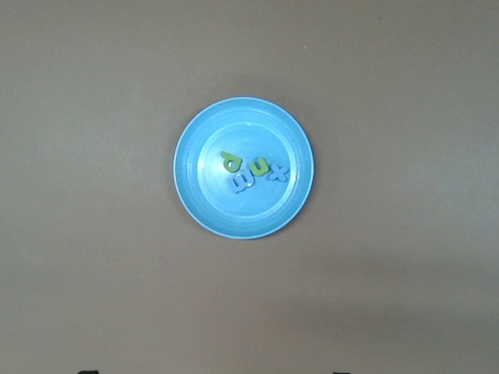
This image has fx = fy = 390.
the blue plate at (244, 157)_width (mm): 199
